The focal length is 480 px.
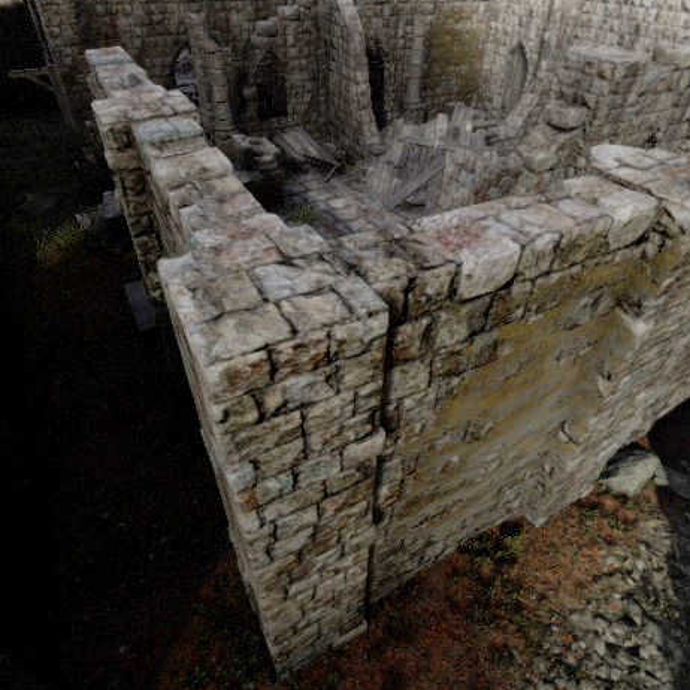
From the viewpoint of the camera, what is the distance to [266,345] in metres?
2.98

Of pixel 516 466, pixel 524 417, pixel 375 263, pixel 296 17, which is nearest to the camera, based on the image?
pixel 375 263

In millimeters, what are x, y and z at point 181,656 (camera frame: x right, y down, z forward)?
(-2343, 4417, 7180)

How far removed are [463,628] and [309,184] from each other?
1626cm

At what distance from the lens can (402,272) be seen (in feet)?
12.0

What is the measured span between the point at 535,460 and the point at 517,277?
4190 mm

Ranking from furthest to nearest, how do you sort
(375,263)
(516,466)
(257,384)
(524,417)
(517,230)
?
(516,466) → (524,417) → (517,230) → (375,263) → (257,384)

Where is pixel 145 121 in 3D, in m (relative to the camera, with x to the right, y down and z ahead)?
(-2.68, -3.02, 6.23)

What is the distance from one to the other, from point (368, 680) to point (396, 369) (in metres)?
5.14

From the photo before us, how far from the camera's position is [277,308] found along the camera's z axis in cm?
321

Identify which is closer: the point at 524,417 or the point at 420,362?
the point at 420,362

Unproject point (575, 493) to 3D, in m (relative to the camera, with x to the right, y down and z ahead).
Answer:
(4.00, 2.55, 8.50)

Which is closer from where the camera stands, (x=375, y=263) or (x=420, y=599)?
(x=375, y=263)

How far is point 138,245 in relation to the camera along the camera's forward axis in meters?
7.27

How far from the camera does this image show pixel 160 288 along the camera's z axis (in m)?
7.89

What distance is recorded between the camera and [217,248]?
374 centimetres

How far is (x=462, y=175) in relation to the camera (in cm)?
1046

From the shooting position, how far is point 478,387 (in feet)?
16.6

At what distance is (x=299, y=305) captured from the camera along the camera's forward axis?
3239 millimetres

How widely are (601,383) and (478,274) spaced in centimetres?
335

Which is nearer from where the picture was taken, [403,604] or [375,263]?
[375,263]

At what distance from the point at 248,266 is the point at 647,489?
890 centimetres

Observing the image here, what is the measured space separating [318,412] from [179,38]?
932 inches
